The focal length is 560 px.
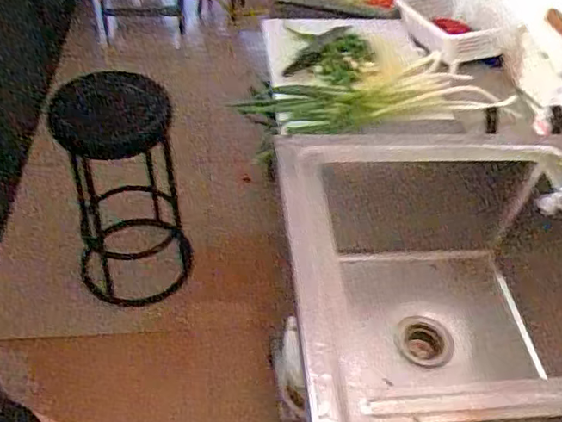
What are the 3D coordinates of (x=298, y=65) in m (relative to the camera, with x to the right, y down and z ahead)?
(0.042, -0.353, 1.344)

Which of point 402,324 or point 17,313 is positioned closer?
point 402,324

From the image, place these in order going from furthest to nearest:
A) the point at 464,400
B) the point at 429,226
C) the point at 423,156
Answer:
the point at 429,226, the point at 423,156, the point at 464,400

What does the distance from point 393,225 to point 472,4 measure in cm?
73.7

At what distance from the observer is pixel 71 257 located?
5.903 ft

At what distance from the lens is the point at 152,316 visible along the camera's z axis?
1.805m

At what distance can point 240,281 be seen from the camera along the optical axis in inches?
70.58

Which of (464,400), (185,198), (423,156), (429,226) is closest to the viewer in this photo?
(464,400)

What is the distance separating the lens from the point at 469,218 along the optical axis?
1.176m

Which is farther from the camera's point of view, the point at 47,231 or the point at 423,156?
the point at 47,231

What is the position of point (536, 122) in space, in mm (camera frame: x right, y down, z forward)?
(565, -195, 1229)

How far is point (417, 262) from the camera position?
123.9cm

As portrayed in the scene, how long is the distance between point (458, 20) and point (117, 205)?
122.8 cm

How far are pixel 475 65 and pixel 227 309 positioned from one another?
3.424 feet

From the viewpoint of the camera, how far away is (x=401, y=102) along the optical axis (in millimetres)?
1245

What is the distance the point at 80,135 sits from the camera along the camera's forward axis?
156.3 cm

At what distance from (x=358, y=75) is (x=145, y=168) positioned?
0.741 metres

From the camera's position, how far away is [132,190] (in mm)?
1841

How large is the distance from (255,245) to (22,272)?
30.13 inches

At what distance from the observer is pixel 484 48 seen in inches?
52.39

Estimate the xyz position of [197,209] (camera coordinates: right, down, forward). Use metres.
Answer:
(-0.258, -0.004, 1.719)

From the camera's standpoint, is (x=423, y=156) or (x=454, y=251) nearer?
(x=423, y=156)

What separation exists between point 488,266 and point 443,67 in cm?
50.7
